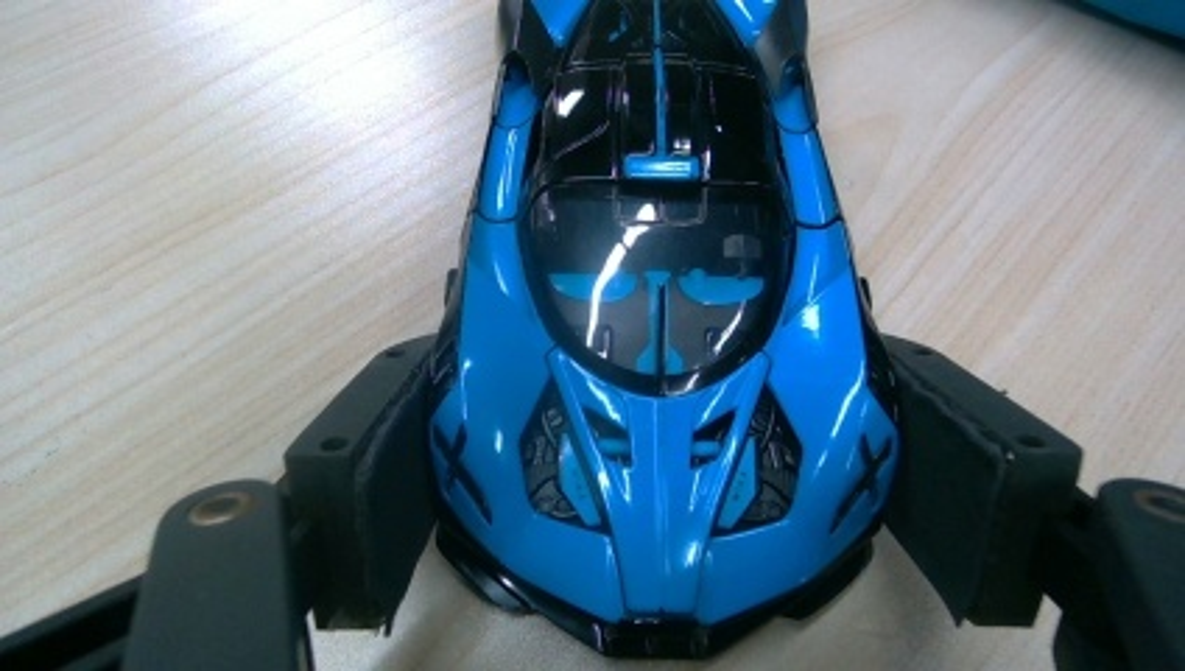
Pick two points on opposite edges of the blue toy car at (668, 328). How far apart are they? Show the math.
Actual span ~ 5.9 cm
Opposite edges: (442, 328), (873, 328)
Apparent span = 873 - 442 = 431 px
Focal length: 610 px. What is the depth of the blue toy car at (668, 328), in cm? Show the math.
Depth = focal length * actual span / apparent span = 610 * 5.9 / 431 = 8.4 cm
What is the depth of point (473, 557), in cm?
7.9
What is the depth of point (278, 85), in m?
0.157
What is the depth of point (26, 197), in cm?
13.7
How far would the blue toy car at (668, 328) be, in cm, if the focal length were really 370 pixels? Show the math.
Depth = focal length * actual span / apparent span = 370 * 5.9 / 431 = 5.1 cm
